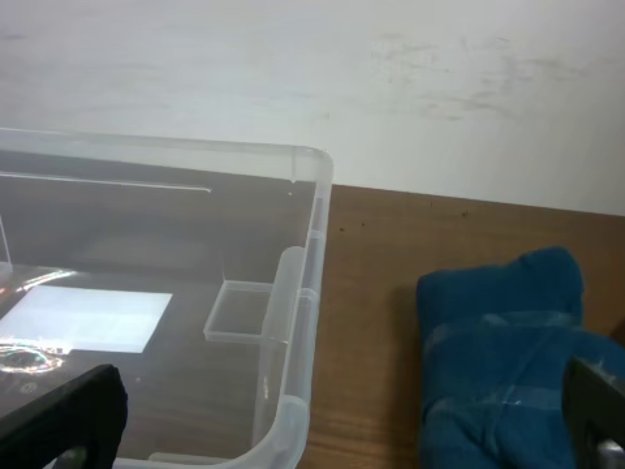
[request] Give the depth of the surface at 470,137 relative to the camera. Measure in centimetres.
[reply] 57.0 centimetres.
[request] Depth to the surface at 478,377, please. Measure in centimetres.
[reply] 24.7 centimetres.
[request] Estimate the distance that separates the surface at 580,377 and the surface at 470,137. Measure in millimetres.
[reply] 540 millimetres.
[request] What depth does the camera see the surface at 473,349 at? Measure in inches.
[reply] 10.4 inches.
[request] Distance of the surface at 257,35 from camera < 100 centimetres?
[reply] Yes.
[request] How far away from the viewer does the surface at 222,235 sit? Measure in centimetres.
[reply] 37.6 centimetres.
